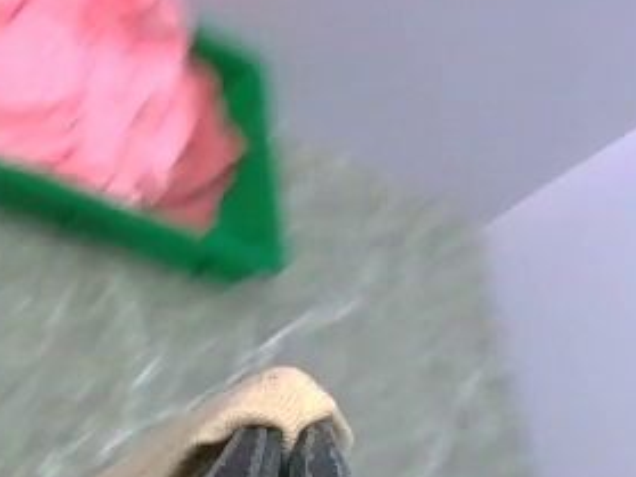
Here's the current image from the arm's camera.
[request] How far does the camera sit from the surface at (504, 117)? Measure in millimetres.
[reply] It's about 1013 mm away.
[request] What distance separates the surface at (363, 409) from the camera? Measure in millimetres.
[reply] Estimated at 838 mm.
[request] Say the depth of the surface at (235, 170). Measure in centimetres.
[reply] It's 84.4 cm away.
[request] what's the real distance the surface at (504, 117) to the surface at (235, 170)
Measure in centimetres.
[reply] Just about 34.0 cm.
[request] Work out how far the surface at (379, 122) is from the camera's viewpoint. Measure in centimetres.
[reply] It's about 99.5 cm away.
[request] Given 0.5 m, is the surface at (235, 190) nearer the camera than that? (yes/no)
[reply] no
